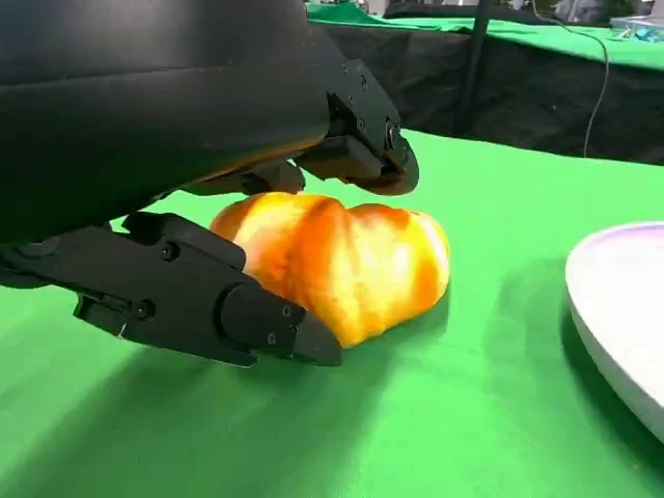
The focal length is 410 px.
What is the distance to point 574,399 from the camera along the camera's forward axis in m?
0.141

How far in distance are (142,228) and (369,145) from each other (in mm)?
68

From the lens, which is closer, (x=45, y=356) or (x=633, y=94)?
(x=45, y=356)

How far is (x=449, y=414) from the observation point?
0.441 feet

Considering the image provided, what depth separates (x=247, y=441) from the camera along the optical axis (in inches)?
4.85

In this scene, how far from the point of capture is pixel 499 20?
85.9 cm

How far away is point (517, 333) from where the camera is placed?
0.561 feet

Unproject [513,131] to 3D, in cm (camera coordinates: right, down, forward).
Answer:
(35.1, -24.0, 81.5)

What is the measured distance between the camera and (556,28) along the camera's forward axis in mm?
856

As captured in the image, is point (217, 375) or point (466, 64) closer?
point (217, 375)

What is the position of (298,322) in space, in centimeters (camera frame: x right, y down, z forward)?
(-1.1, 2.0, 11.4)

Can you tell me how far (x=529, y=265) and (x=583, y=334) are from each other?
0.083 meters

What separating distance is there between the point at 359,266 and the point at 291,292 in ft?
0.084

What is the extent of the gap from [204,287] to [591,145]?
0.886 metres

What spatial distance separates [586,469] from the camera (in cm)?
11.8

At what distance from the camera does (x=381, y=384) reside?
145 mm

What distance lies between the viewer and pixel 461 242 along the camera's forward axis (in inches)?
9.50

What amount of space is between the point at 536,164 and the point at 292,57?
371mm

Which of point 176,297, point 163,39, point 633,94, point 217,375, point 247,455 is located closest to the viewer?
point 163,39

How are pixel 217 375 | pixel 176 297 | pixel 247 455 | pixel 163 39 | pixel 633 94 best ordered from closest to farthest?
1. pixel 163 39
2. pixel 176 297
3. pixel 247 455
4. pixel 217 375
5. pixel 633 94

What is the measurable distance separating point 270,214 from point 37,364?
0.334ft

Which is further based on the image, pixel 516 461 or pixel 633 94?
pixel 633 94

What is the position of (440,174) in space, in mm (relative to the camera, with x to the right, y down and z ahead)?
(88, -65, 350)
